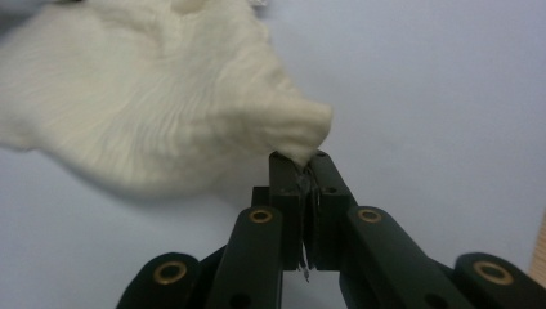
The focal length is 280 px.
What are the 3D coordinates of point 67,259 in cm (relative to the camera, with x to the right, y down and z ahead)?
(-10.6, 5.5, 14.4)

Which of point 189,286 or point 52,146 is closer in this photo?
point 189,286

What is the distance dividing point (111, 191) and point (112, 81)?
3.24 inches

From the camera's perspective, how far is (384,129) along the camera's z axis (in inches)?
6.16

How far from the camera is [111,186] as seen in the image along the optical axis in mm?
135

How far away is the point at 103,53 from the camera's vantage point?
0.191 metres

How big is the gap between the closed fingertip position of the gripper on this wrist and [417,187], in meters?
0.070

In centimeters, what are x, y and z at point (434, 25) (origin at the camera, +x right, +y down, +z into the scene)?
(11.0, -8.8, 18.9)

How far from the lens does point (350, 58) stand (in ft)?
0.603

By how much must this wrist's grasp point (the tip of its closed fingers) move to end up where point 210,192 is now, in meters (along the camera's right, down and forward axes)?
(-0.038, 0.011, 0.018)

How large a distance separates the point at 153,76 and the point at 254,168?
0.099 m

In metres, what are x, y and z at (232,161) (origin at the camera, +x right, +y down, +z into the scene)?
(-0.019, 0.004, 0.134)

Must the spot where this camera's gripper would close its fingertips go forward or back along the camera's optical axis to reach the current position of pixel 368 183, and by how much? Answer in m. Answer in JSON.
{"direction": "forward", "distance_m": 0.031}

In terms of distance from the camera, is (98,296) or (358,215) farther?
(98,296)

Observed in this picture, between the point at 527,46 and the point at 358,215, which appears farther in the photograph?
the point at 527,46

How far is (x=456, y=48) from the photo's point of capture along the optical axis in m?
0.177

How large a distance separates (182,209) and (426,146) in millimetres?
129

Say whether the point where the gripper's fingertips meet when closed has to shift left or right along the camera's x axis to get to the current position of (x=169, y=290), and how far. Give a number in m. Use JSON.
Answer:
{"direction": "left", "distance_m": 0.028}

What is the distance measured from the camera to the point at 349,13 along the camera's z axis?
205mm

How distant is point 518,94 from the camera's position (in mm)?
157

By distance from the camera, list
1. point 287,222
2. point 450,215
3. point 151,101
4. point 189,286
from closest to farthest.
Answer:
point 189,286, point 287,222, point 450,215, point 151,101

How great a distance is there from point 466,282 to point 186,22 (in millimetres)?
211

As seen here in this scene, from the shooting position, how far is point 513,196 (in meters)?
0.132

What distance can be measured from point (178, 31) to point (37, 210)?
14.0 centimetres

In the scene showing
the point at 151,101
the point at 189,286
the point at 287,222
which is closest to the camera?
the point at 189,286

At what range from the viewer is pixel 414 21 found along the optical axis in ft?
0.633

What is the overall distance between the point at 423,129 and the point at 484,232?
0.058 meters
